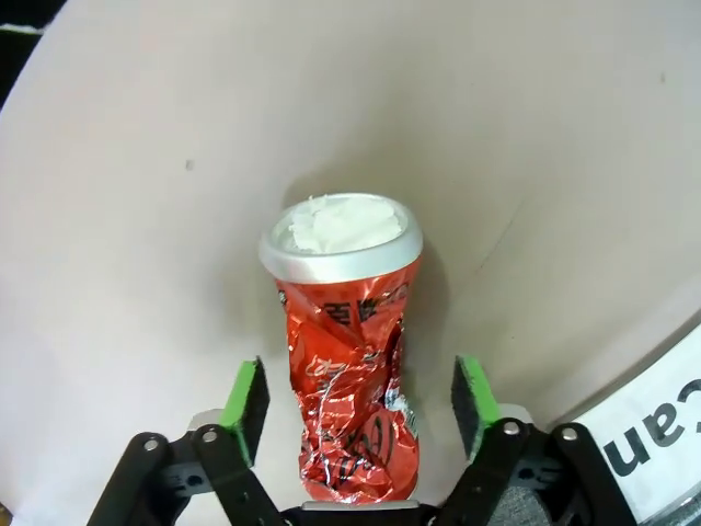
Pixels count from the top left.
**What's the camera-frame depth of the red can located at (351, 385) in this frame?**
12 centimetres

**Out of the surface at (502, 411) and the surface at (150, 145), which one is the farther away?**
the surface at (150, 145)

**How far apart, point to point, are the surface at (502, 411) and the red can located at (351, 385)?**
5 centimetres

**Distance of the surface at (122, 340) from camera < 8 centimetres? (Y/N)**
N

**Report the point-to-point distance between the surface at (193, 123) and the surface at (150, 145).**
2 centimetres

